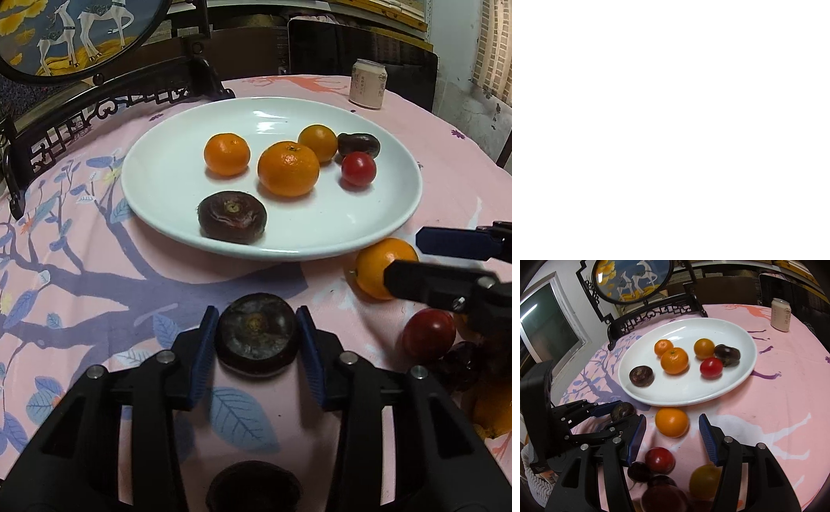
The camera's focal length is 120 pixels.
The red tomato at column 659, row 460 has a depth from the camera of 10 centimeters.
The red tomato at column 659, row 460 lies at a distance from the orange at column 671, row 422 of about 4 centimeters.
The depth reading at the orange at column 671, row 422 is 12 centimeters.
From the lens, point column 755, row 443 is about 10 centimeters away.
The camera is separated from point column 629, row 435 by 8 centimeters.
